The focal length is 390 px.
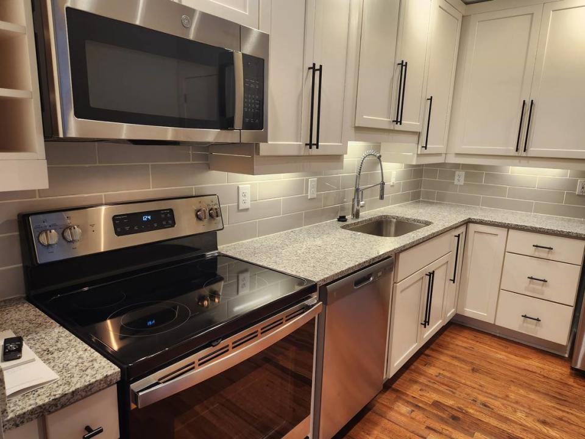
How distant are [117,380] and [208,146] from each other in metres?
1.06

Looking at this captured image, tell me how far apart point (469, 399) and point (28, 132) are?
7.71 ft

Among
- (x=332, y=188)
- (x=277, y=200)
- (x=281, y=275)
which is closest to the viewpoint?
(x=281, y=275)

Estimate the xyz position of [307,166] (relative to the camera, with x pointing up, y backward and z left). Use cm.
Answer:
(24, -178, -7)

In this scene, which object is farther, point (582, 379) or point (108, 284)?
point (582, 379)

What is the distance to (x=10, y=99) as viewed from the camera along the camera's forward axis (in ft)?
3.17

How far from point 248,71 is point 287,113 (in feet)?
0.99

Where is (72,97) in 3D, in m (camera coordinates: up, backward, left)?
(0.29, -0.94, 0.53)

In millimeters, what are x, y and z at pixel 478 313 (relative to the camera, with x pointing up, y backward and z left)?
(-693, -2857, -1366)

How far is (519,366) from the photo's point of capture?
2.49 metres

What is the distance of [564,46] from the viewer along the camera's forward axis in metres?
2.47

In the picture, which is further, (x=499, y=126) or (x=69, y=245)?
(x=499, y=126)

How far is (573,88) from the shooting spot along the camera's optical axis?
247cm

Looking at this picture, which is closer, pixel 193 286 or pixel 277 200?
pixel 193 286

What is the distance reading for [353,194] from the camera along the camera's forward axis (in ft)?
8.54

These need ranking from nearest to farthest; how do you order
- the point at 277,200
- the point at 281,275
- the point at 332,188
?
the point at 281,275
the point at 277,200
the point at 332,188

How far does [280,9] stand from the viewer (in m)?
1.46

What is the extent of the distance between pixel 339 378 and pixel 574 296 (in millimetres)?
1802

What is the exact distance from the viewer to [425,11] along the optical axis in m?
2.32

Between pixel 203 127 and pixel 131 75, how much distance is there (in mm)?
266

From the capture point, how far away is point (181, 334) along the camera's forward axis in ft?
3.34

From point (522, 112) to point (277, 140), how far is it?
199 cm

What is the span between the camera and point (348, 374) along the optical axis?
175 centimetres
